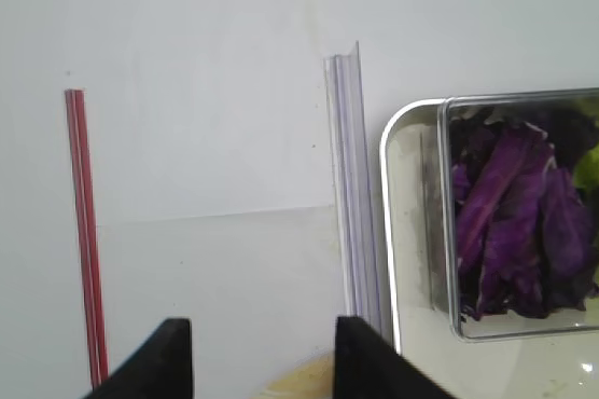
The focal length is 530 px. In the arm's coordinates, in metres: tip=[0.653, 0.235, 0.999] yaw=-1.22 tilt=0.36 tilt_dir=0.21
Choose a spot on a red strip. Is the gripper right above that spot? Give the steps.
Red strip: pixel (84, 232)
Spot straight below the gripper: (241, 272)
Gap right in the image ≈ -0.097 m
Gap up in the image ≈ 0.025 m
Image right, in the arm's axes = (cos(yaw), sin(yaw)) = (cos(-1.22), sin(-1.22)) = (0.344, -0.939)
Image up, in the arm's axes = (-sin(yaw), cos(yaw)) = (0.939, 0.344)
Move = gap right * image right + gap up * image up = -0.097 * (0.344, -0.939) + 0.025 * (0.939, 0.344) = (-0.010, 0.100) m
Target = tip + move = (0.653, 0.235) + (-0.010, 0.100) = (0.643, 0.335) m
Length of the move = sqrt((-0.010)^2 + 0.100^2) = 0.100 m
Lined up (within 0.02 m)? 0.100 >= 0.02, so no
